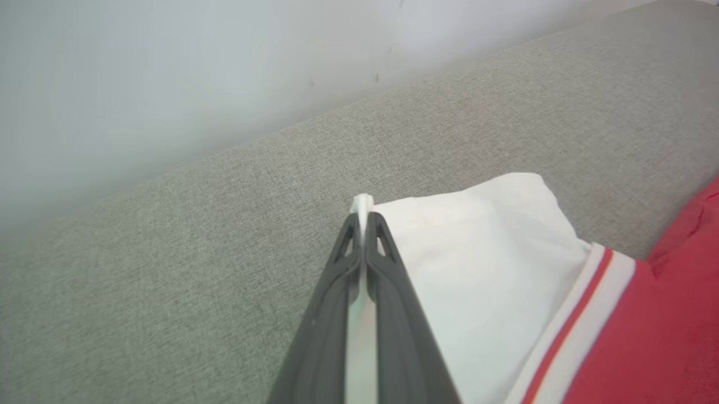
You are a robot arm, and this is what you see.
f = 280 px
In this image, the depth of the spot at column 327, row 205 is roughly 6 in.
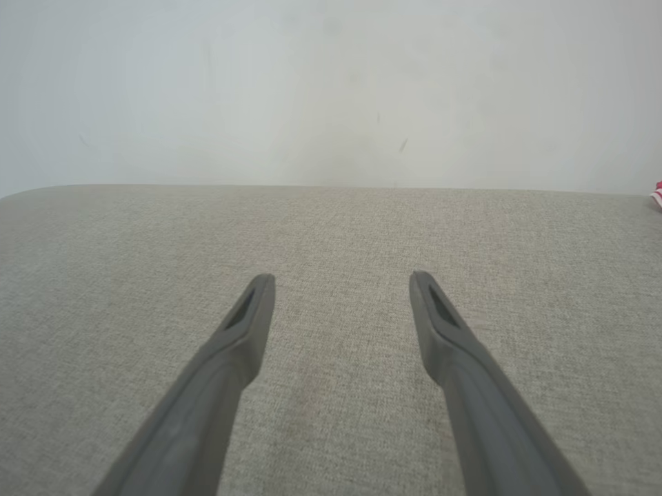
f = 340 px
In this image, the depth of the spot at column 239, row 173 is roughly 22 in.
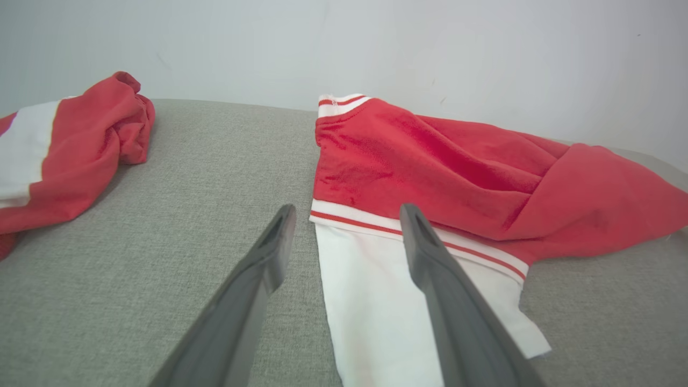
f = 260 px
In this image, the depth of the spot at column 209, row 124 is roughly 13 in.
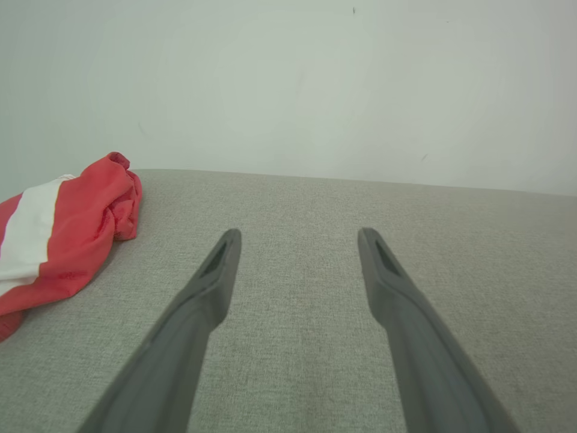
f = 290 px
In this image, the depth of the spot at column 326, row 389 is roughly 7 in.
